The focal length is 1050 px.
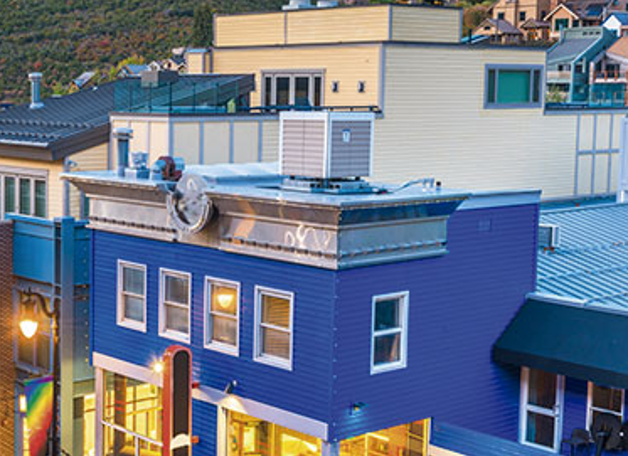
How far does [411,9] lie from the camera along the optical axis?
32.1m

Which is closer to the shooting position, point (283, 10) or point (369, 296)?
point (369, 296)

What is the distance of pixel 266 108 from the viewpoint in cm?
3172

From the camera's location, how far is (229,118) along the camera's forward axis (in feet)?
99.0

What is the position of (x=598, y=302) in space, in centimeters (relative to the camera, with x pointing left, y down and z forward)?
(-622, 164, 2440)

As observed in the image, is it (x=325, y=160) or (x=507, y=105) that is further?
(x=507, y=105)

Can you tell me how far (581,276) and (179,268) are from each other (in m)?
9.85

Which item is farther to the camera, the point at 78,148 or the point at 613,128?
the point at 613,128

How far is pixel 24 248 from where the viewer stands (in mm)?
27567

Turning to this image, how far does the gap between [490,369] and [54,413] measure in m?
10.7

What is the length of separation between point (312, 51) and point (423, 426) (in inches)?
587

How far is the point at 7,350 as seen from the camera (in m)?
28.1

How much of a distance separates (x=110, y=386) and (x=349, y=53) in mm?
13052

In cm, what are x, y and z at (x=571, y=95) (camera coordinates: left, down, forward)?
(-923, -485, 3976)

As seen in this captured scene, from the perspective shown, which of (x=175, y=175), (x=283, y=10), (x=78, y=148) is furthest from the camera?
(x=283, y=10)

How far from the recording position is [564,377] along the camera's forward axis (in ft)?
76.3

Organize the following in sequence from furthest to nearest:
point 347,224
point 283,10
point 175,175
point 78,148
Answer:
point 283,10 → point 78,148 → point 175,175 → point 347,224

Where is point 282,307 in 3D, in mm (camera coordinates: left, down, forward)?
(635, 1529, 20382)

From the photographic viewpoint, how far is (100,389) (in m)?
24.2

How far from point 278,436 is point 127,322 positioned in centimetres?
449

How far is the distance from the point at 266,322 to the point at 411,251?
10.2ft

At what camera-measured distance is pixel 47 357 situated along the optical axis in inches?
1085

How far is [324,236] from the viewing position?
1920 cm
